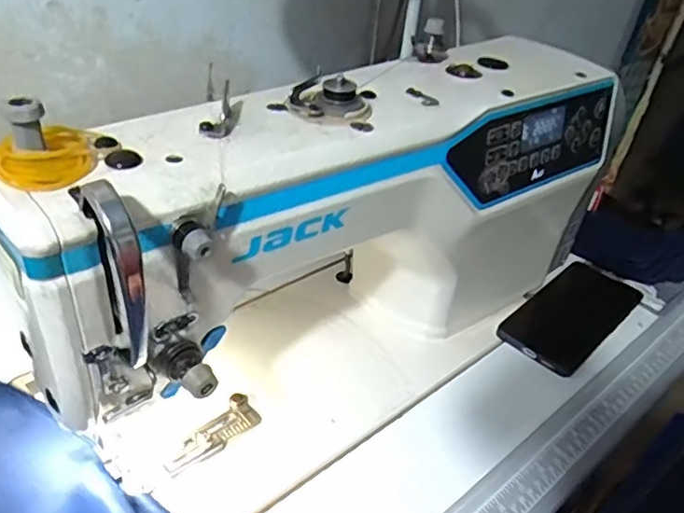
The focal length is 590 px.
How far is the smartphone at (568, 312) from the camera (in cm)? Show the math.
Opposite edges: (607, 275), (528, 357)
True size across the line of sight ≈ 10.7 cm
Size in pixels = √((607 − 528)² + (357 − 275)²) = 114 px
Distance = focal length × true size / size in pixels = 590 × 10.7 / 114 = 55.4 cm
